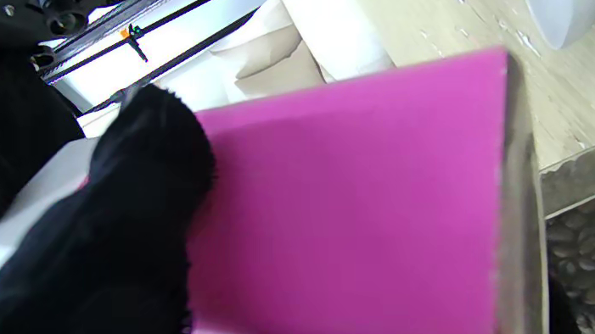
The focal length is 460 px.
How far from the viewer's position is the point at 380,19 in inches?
31.28

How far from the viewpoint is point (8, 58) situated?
221 mm

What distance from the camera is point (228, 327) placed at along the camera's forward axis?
0.277 feet

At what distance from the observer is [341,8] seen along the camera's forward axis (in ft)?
3.257

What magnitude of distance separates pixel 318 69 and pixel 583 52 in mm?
758

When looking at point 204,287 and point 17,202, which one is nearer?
point 204,287

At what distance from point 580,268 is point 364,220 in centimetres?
14.1

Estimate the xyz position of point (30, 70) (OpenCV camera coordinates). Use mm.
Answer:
(-125, -44, 228)

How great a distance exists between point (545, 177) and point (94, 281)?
217 mm

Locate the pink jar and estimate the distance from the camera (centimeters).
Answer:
[346,250], 7.9 centimeters

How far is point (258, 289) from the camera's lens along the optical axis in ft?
0.275

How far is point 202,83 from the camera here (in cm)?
105.4

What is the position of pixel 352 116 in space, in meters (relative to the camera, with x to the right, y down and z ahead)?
(0.011, -0.009, 0.091)

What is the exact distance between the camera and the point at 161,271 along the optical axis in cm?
6.7

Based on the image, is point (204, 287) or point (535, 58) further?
point (535, 58)

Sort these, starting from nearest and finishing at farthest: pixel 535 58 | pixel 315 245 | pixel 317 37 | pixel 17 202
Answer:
1. pixel 315 245
2. pixel 17 202
3. pixel 535 58
4. pixel 317 37

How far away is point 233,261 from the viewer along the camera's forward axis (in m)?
0.089

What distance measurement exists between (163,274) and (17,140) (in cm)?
17.3
